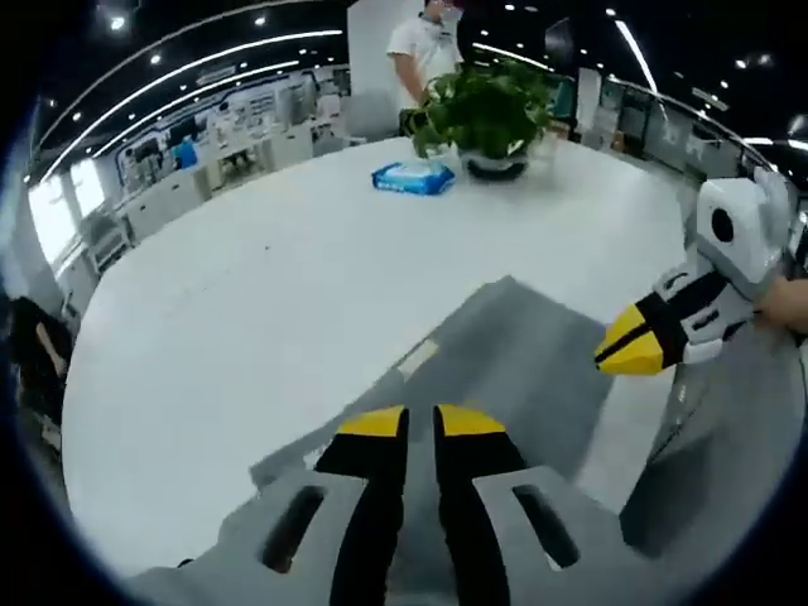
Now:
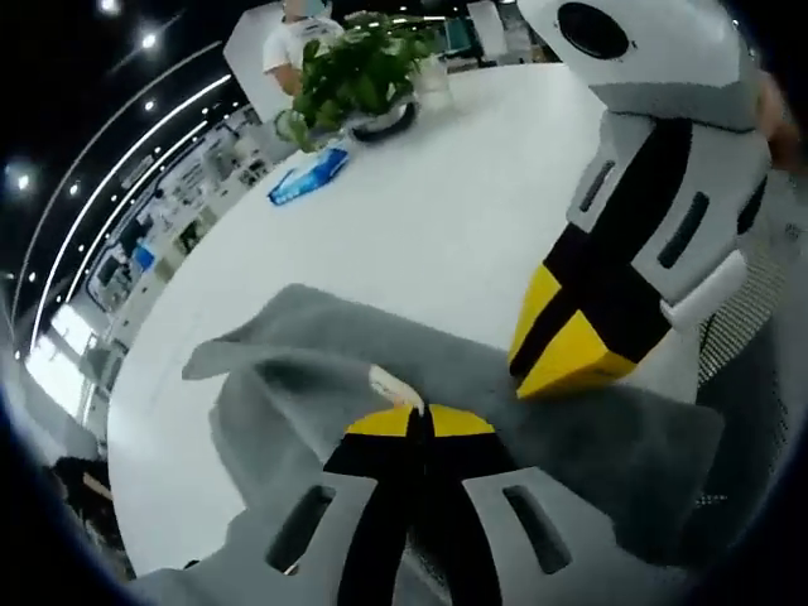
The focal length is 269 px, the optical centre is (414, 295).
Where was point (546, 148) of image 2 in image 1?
[613, 258]
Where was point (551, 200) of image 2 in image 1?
[607, 301]
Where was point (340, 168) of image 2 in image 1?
[447, 186]
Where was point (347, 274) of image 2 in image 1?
[462, 290]
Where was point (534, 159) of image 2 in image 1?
[603, 264]
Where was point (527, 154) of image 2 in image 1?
[599, 258]
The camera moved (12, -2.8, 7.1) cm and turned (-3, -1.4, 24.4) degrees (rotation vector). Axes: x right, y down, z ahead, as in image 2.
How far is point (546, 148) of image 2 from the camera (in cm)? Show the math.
Same point in image 1: (613, 258)
Lens distortion: too large to triangulate
Depth ≈ 28.3 cm
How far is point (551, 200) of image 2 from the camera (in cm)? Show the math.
Same point in image 1: (607, 301)
Lens distortion: too large to triangulate
Depth ≈ 21.7 cm
